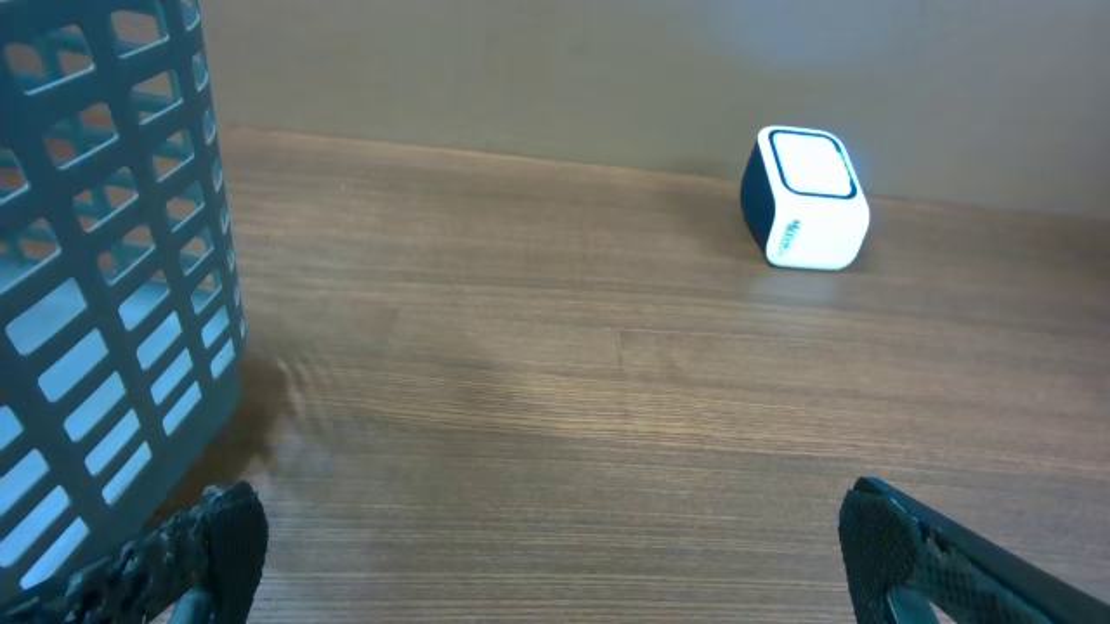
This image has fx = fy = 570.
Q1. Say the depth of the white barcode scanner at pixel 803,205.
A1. 480 mm

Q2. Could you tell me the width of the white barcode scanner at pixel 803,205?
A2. 107 mm

